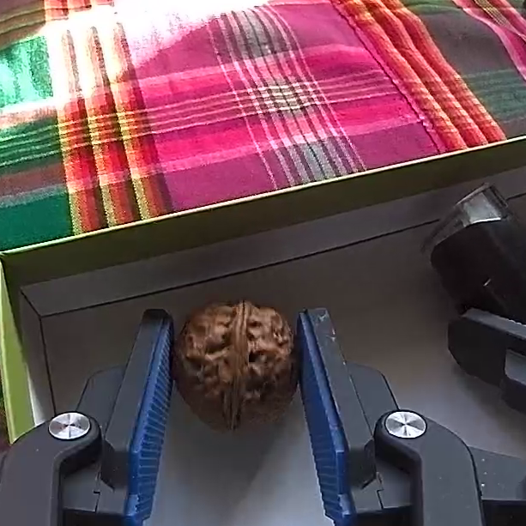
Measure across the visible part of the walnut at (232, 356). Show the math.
True size ≈ 2.7 cm
Edge pixels: (221, 303), (246, 423)
Apparent size = sqrt((246 - 221)^2 + (423 - 303)^2) = 123 px
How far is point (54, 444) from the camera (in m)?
0.07
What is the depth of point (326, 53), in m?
0.20
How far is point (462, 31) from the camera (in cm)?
21.9
